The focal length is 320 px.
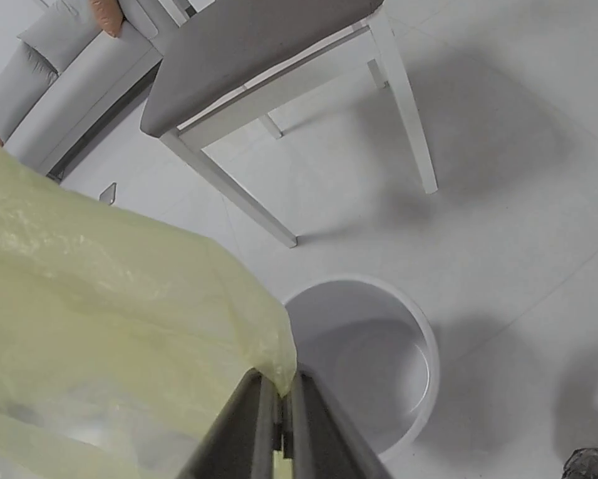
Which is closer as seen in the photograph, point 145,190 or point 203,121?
point 203,121

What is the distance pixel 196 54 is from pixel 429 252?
0.533 meters

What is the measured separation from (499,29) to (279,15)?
0.739 meters

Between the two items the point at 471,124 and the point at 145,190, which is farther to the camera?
the point at 145,190

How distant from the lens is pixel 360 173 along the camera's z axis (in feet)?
2.455

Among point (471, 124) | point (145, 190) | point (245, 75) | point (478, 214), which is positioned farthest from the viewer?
point (145, 190)

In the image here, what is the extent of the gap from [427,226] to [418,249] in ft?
0.168

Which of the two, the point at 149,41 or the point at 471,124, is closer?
the point at 471,124

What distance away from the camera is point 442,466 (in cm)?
44.6

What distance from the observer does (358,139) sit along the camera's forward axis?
79.3 centimetres

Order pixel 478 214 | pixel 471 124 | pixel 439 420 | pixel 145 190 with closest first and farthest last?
pixel 439 420
pixel 478 214
pixel 471 124
pixel 145 190

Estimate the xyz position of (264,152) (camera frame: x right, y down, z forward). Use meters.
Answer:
(-0.103, -0.259, 0.946)

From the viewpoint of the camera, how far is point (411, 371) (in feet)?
1.708

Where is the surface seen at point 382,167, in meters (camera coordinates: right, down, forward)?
(0.194, -0.164, 0.727)

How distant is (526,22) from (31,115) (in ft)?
8.331

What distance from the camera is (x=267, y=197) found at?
0.865 m

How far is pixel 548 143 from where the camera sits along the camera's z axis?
548 mm

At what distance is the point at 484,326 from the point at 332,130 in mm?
604

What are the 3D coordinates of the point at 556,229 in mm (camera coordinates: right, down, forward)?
(458, -5, 494)

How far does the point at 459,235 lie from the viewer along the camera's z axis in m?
0.584

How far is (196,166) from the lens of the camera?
1.649 feet

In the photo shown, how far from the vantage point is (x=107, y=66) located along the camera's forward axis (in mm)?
1386

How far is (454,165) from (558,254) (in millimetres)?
272
